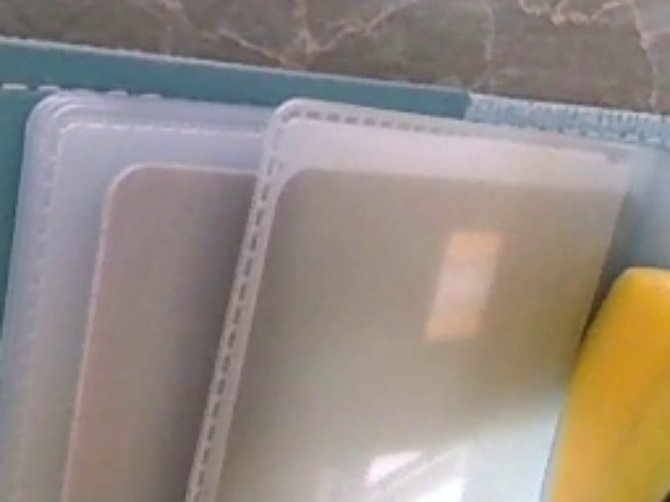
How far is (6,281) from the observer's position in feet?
0.290

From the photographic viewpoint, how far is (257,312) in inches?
3.90

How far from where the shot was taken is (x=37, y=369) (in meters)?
0.091

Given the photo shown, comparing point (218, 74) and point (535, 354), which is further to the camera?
point (535, 354)

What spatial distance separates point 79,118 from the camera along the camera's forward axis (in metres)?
0.086

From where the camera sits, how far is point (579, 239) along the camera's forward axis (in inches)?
4.63

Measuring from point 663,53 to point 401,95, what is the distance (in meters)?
0.036

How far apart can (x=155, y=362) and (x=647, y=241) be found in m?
0.059

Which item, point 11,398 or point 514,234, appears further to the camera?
point 514,234

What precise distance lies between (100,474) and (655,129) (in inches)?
2.92

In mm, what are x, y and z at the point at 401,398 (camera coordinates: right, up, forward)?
(7, -16, 111)

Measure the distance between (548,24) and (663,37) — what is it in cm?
1.7

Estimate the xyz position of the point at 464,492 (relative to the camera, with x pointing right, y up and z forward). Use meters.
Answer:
(0.014, -0.028, 0.121)

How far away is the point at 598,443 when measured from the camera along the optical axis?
0.102 m

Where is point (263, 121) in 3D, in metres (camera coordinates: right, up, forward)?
(-0.007, 0.012, 0.096)

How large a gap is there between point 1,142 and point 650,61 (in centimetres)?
7.4

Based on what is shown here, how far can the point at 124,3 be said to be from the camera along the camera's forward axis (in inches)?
3.48

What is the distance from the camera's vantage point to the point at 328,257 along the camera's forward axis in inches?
3.97

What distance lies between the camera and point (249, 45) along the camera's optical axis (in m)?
0.096
